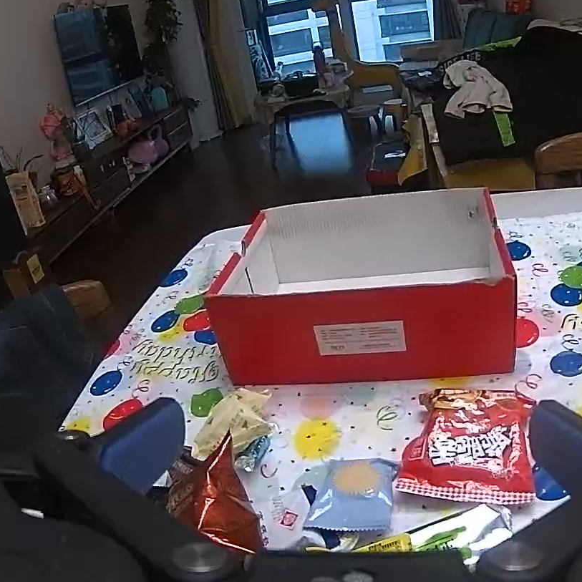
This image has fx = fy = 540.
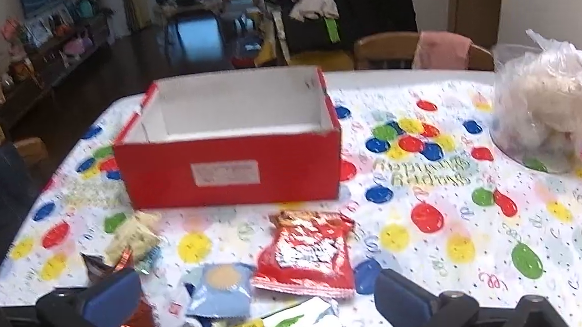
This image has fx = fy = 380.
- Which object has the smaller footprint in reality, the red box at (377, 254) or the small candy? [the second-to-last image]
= small candy
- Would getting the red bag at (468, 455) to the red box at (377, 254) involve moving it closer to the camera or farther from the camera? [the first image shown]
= farther
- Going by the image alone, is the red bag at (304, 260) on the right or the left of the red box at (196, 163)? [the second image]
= right
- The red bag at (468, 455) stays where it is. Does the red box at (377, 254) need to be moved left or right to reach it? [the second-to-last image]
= right
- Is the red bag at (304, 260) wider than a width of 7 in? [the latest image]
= no
